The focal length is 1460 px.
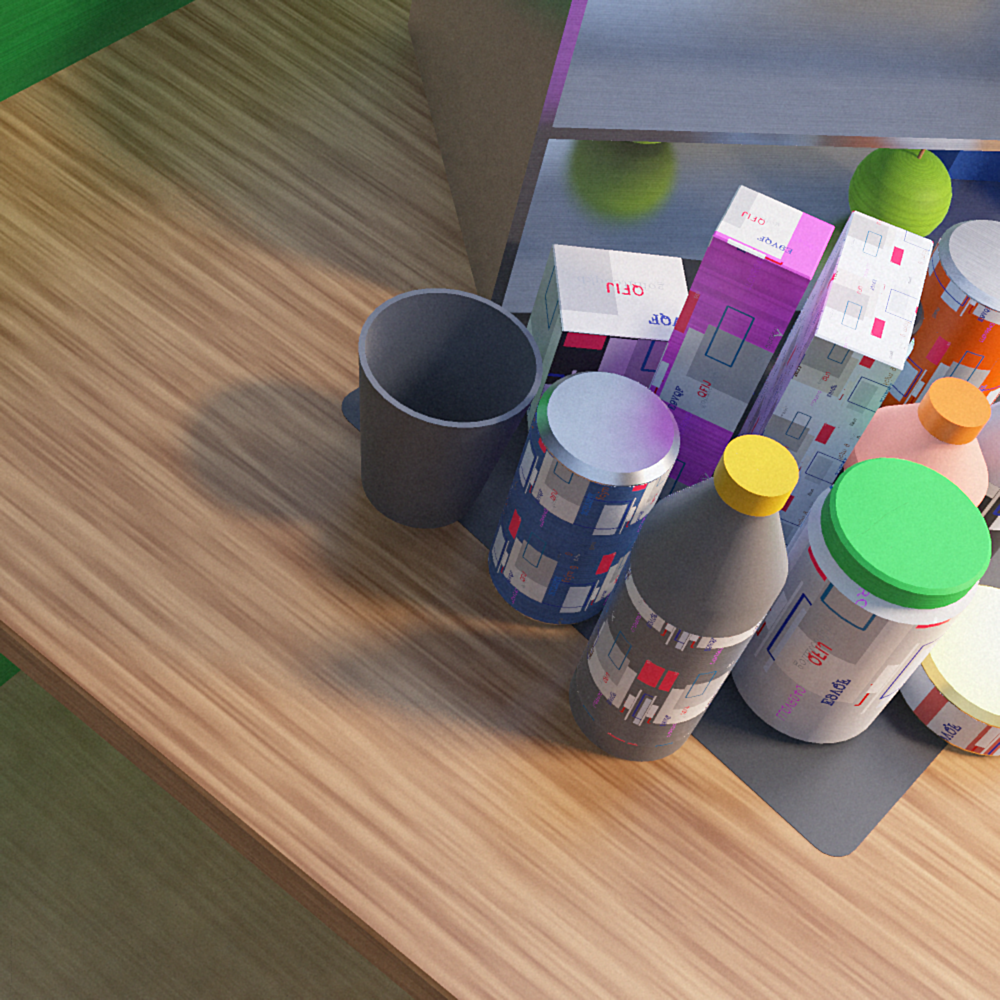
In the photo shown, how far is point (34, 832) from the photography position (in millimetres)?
1312

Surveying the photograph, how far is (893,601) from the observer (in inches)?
24.23

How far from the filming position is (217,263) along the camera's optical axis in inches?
32.61

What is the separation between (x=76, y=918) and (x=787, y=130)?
91.6 cm

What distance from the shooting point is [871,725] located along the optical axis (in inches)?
28.55

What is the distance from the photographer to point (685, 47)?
2.621ft

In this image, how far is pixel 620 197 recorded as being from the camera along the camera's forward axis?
921 mm

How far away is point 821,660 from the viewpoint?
0.656 m

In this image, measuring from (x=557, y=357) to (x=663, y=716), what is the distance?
0.658ft

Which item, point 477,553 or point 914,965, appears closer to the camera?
point 914,965

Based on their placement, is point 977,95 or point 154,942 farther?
point 154,942

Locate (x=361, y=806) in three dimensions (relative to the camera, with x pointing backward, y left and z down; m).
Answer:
(-0.646, 0.061, 0.136)

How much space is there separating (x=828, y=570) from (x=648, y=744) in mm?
119

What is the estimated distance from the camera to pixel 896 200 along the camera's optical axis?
0.903m

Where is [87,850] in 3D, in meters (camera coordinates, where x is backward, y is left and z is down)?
(-1.311, 0.371, 0.315)

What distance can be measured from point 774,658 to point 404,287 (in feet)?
1.039

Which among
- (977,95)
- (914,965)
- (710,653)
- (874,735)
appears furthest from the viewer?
(977,95)

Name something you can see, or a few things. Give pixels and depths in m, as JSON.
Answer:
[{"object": "jar", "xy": [863, 598], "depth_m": 0.621}, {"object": "bottle", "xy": [686, 604], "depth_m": 0.586}]
